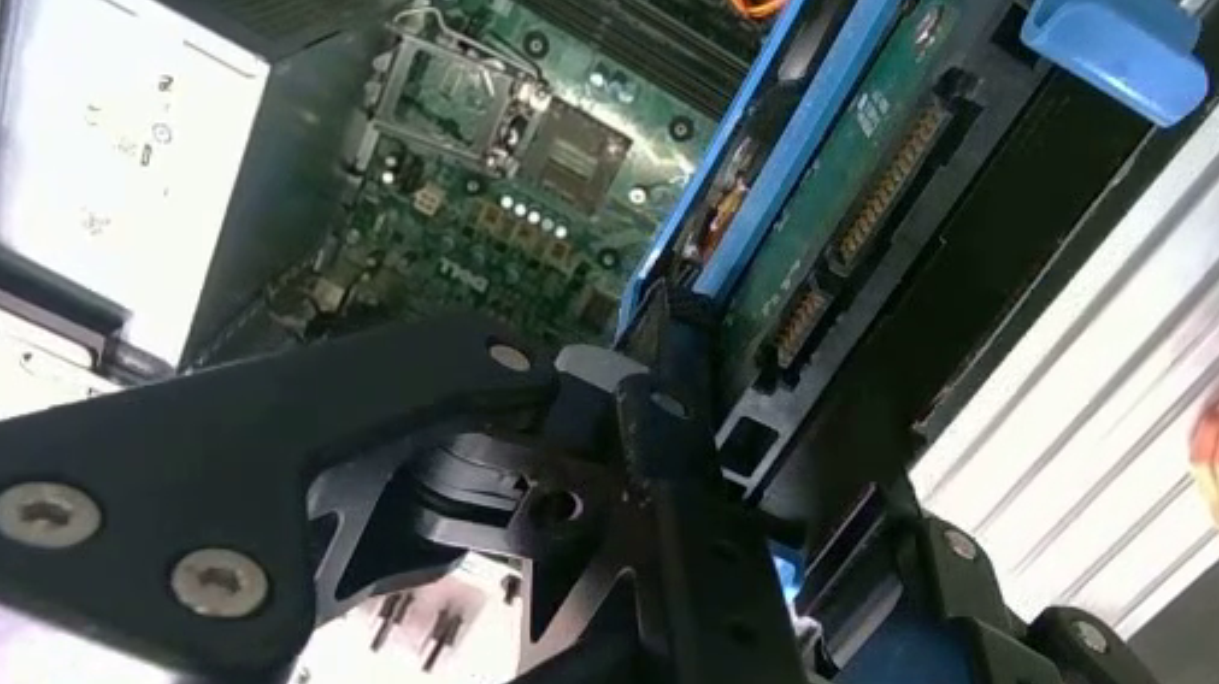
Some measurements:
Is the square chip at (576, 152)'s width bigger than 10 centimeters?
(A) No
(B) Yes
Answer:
A
